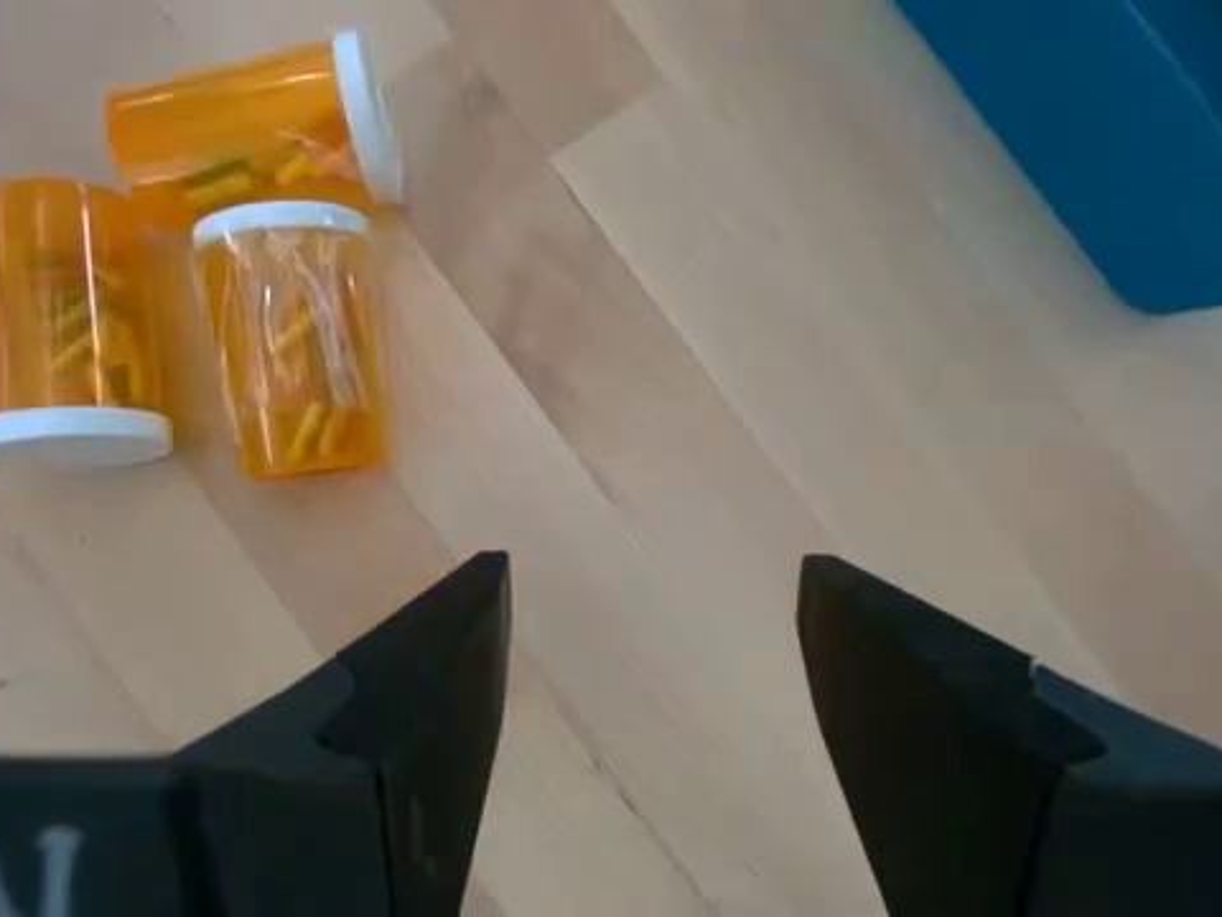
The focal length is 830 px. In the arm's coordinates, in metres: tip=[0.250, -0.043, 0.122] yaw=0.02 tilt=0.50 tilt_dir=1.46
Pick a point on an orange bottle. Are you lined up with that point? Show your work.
Orange bottle: pixel (266, 128)
Spot straight below the gripper: (584, 585)
Error right in the image ≈ -0.085 m
Error up in the image ≈ 0.115 m
Image right, in the arm's axes = (cos(yaw), sin(yaw)) = (cos(0.02), sin(0.02)) = (1.000, 0.020)
Image up, in the arm's axes = (-sin(yaw), cos(yaw)) = (-0.020, 1.000)
Move = error right × image right + error up × image up = -0.085 × (1.000, 0.020) + 0.115 × (-0.020, 1.000) = (-0.087, 0.113) m
Goal = tip + move = (0.250, -0.043) + (-0.087, 0.113) = (0.163, 0.070) m
Distance to move = √((-0.087)² + 0.113²) = 0.143 m
Lined up (within 0.02 m)? 0.143 ≥ 0.02, so no
